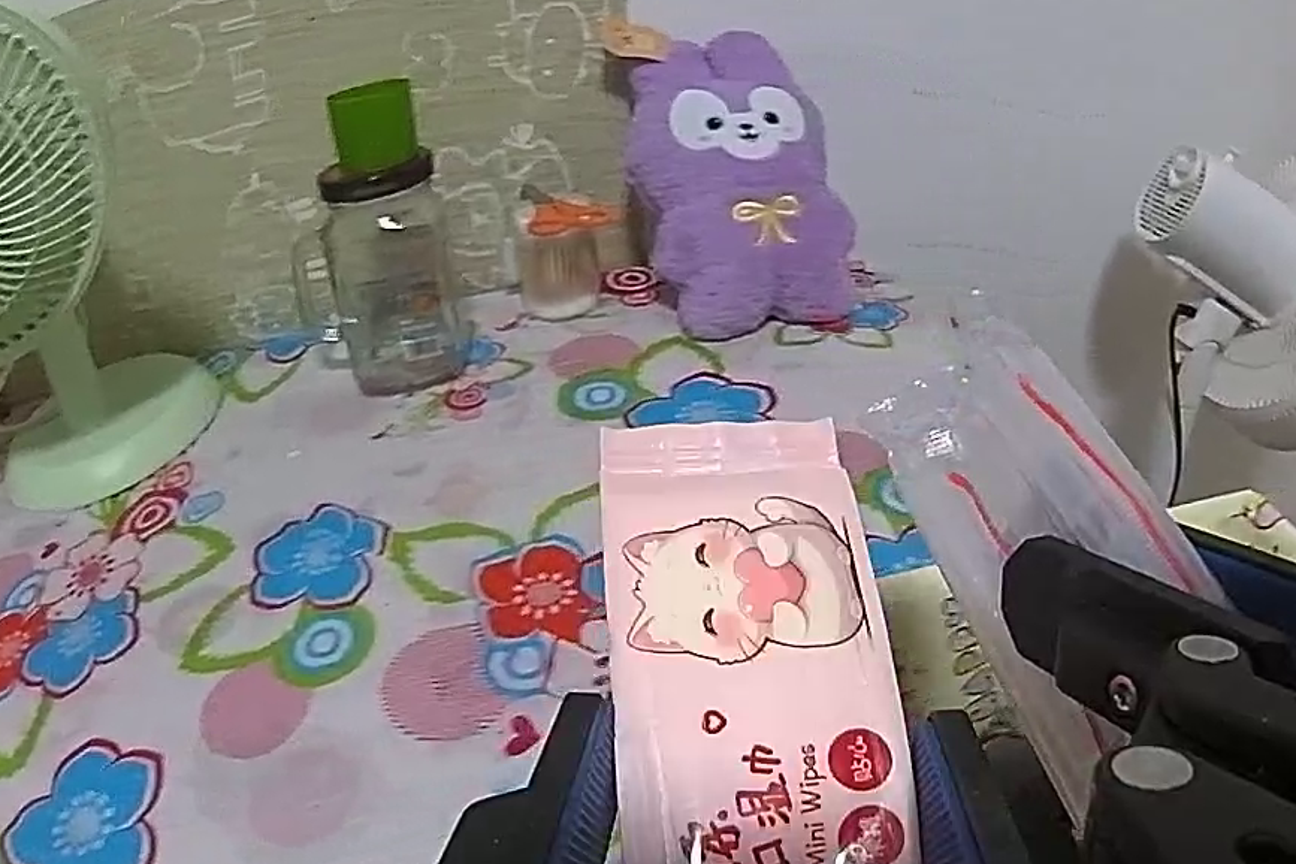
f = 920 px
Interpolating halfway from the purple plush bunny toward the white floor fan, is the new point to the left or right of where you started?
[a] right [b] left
[a]
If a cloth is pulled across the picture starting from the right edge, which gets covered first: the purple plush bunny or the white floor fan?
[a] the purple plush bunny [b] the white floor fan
[b]
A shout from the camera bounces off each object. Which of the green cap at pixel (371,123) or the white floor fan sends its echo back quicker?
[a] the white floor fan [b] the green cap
[b]
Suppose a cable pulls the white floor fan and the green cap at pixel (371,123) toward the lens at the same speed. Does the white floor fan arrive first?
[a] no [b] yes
[a]
